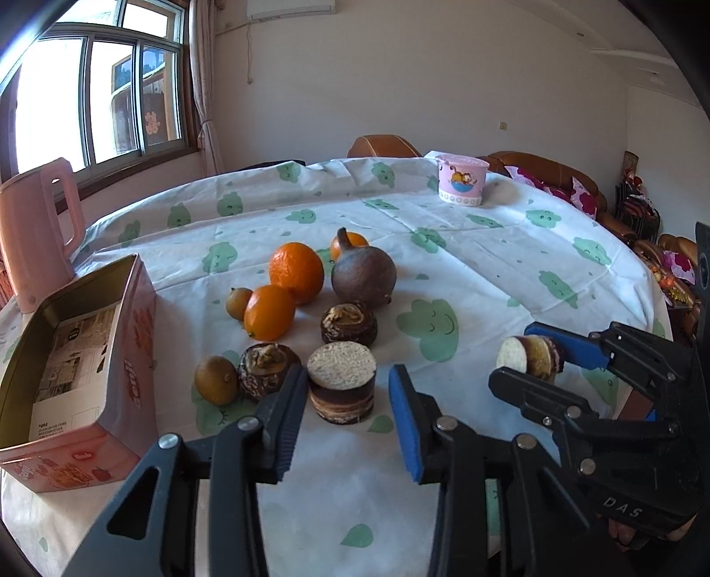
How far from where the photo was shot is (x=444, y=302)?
0.685 ft

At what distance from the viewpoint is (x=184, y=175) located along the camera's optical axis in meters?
1.670

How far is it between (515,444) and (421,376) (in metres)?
0.090

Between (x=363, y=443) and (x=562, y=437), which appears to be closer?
(x=562, y=437)

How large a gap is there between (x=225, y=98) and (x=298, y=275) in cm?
267.1

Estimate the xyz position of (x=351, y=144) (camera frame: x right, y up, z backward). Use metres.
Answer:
(0.041, 1.467, -2.195)

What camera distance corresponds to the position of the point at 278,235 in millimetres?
323

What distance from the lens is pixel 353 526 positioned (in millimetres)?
87

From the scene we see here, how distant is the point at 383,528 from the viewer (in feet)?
0.279

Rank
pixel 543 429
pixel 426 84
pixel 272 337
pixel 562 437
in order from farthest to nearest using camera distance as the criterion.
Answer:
pixel 426 84
pixel 272 337
pixel 543 429
pixel 562 437

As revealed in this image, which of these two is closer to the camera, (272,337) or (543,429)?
(543,429)

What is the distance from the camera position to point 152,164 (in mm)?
1261

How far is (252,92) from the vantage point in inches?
70.59

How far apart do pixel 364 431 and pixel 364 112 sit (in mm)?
2607

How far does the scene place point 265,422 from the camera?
78 mm

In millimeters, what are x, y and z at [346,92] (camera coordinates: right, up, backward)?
(-4, 1881, -1888)

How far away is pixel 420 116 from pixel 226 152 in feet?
6.070

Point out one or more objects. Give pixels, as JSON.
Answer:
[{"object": "pink kettle", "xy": [30, 231]}]
